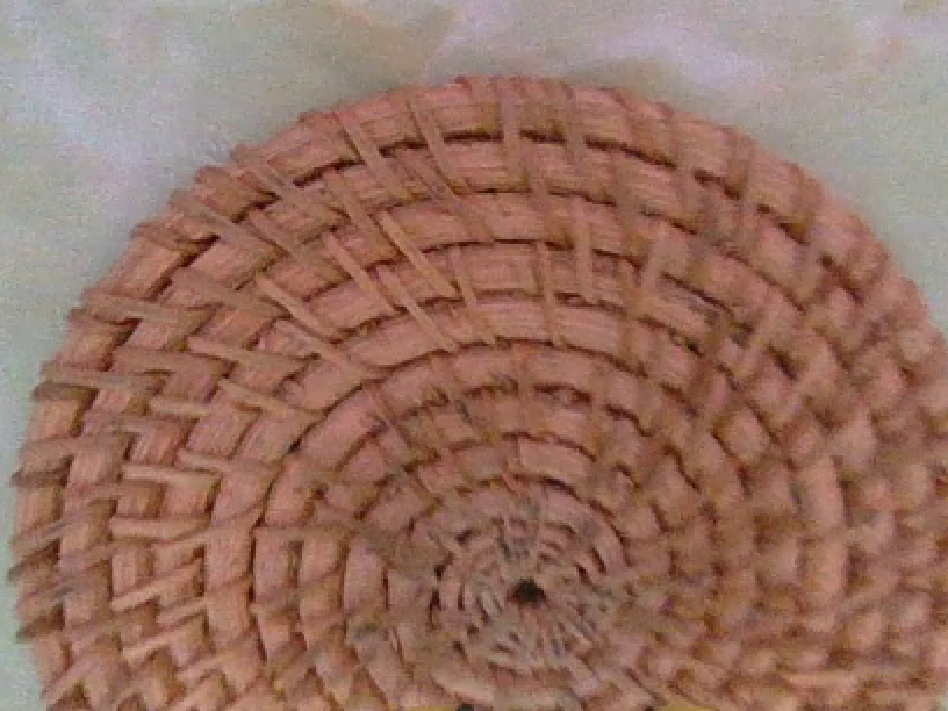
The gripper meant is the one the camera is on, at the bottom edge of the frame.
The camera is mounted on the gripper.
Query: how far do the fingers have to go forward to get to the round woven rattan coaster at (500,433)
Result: 14 millimetres
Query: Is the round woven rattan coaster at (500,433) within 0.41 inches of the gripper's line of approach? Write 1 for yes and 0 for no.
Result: 0
